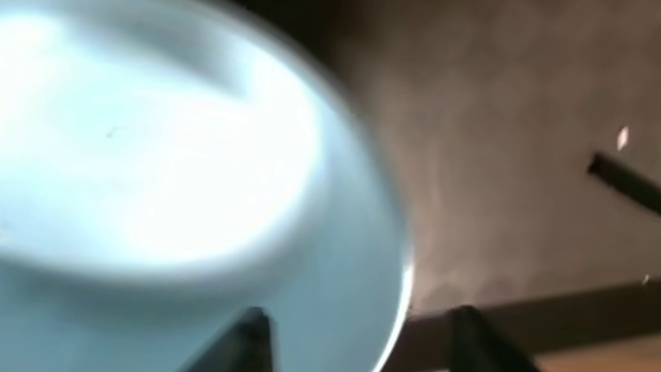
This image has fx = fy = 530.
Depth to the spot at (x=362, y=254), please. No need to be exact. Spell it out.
twelve centimetres
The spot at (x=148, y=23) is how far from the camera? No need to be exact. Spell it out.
eleven centimetres
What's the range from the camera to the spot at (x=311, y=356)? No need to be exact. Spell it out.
twelve centimetres
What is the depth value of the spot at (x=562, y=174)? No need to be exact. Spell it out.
fifteen centimetres
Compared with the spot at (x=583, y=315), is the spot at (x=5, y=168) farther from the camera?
no
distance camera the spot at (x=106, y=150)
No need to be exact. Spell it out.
thirteen centimetres
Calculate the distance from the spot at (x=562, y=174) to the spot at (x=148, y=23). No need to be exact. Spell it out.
twelve centimetres
